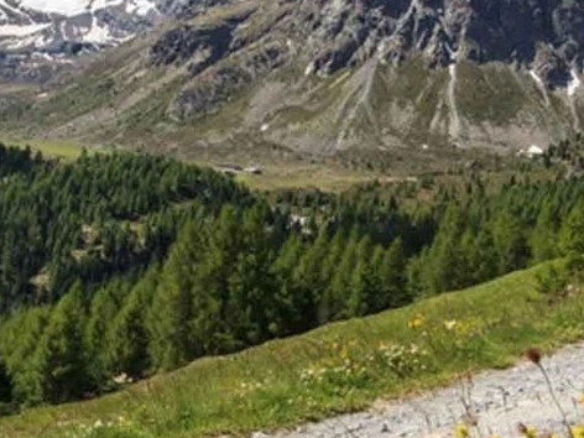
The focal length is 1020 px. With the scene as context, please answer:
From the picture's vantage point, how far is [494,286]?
5343 centimetres

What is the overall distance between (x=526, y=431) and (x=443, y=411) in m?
9.89

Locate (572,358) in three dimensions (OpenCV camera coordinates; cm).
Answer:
(531, 265, 1910)

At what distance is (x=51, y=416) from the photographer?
2889cm

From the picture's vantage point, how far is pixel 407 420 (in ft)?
52.6

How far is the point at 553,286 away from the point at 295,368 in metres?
19.4

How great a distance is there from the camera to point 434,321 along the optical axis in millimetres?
27236

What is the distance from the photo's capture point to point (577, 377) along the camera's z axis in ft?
54.6

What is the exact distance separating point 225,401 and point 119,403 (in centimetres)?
906

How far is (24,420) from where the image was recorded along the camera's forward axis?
94.9 ft

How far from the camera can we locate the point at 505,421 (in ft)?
45.9

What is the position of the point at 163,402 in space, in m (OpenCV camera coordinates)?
(-2.47, 3.57, 19.57)

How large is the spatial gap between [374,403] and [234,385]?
12.4 feet

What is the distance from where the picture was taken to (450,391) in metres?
17.9

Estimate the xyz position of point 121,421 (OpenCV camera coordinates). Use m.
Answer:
(-2.94, 3.51, 17.48)

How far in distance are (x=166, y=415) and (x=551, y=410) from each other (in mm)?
6644

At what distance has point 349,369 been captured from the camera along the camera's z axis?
19318 mm
